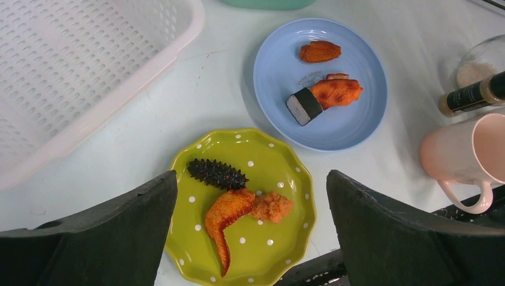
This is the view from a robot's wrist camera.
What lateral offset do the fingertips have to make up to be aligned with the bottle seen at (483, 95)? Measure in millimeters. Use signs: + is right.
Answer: 315
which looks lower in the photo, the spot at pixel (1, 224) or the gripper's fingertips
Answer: the spot at pixel (1, 224)
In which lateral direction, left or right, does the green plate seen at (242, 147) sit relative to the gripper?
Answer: left
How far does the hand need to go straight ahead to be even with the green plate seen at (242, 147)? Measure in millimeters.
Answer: 131
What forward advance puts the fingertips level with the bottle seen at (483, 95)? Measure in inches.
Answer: 7.6
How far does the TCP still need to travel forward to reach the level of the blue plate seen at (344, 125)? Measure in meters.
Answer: 0.178
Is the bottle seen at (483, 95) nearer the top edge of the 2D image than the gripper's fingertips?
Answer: yes
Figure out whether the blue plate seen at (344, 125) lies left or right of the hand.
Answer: right
